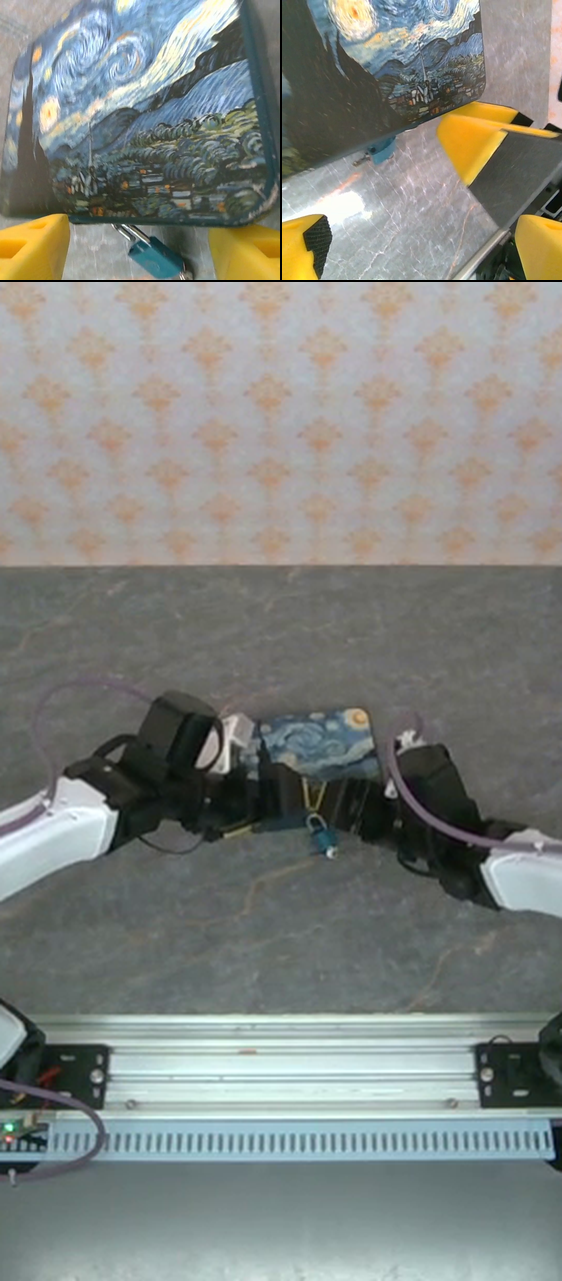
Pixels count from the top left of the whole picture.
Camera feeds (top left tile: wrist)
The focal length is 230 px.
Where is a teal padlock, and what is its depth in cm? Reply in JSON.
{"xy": [151, 258], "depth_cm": 13.1}
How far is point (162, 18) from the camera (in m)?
0.096
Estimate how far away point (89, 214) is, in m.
0.100
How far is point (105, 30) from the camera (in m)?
0.118
